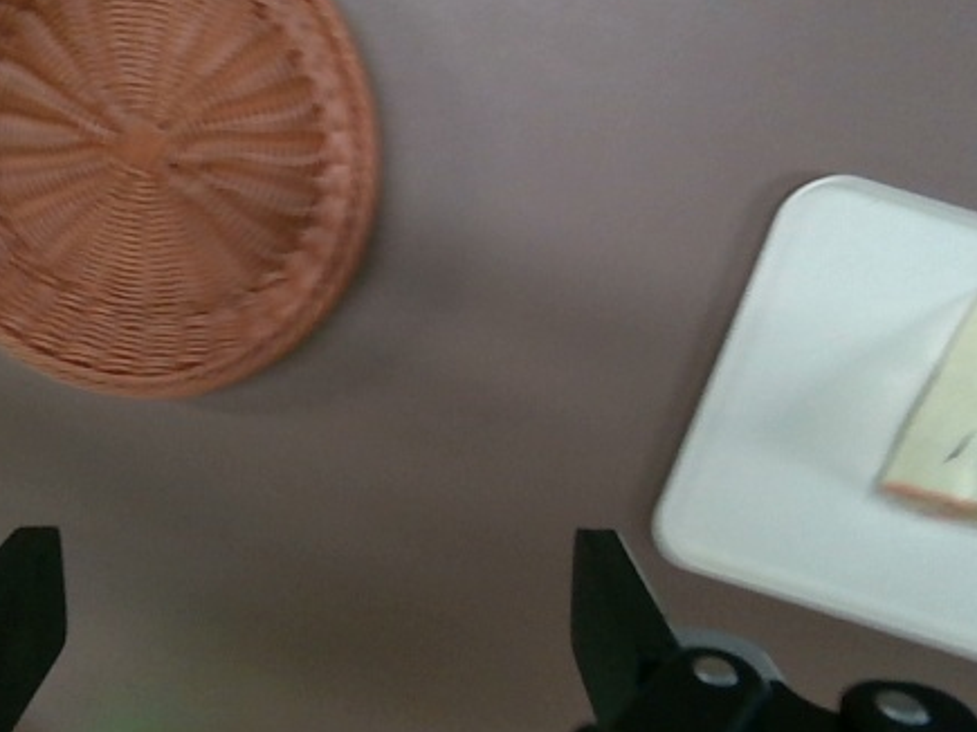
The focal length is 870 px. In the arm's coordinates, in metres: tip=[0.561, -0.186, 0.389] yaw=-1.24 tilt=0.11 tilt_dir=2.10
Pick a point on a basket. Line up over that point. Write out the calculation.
Basket: pixel (131, 106)
Spot straight below the gripper: (434, 230)
Gap right in the picture ≈ -0.183 m
Gap up in the picture ≈ 0.079 m
Picture right, in the arm's axes = (cos(yaw), sin(yaw)) = (cos(-1.24), sin(-1.24)) = (0.325, -0.946)
Picture up, in the arm's axes = (-sin(yaw), cos(yaw)) = (0.946, 0.325)
Move = gap right * picture right + gap up * picture up = -0.183 * (0.325, -0.946) + 0.079 * (0.946, 0.325) = (0.015, 0.199) m
New position = tip + move = (0.561, -0.186) + (0.015, 0.199) = (0.576, 0.013) m
Distance to move = sqrt(0.015^2 + 0.199^2) = 0.200 m
Lined up to begin with (within 0.02 m)? 0.200 >= 0.02, so no
